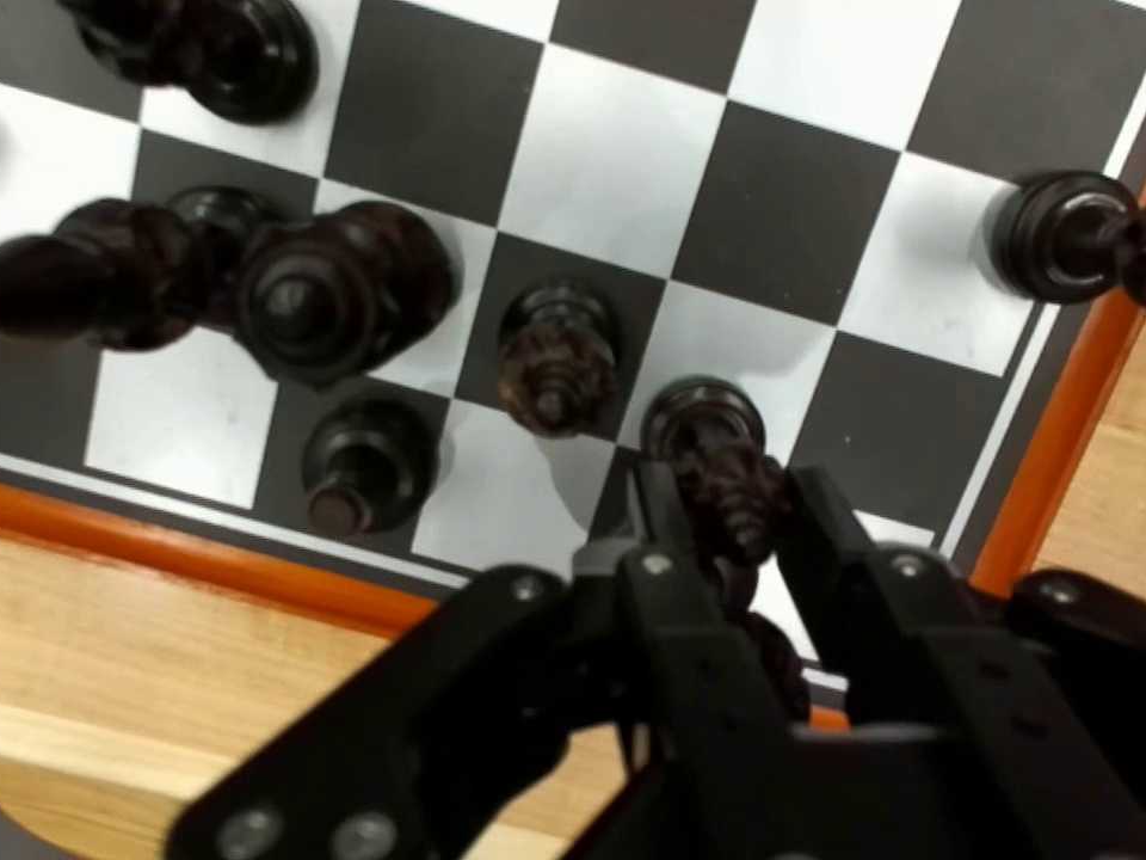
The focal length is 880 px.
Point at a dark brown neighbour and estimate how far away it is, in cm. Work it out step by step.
Pixel: (559, 360)
Edge pixels: (497, 355), (618, 362)
Size in the image = sqrt((618 - 497)**2 + (362 - 355)**2) = 121 px
True size ~ 2.1 cm
Distance = focal length * true size / size in the image = 880 * 2.1 / 121 = 15.3 cm
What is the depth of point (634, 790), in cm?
8.8
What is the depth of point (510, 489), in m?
0.209
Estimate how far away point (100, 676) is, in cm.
23.7
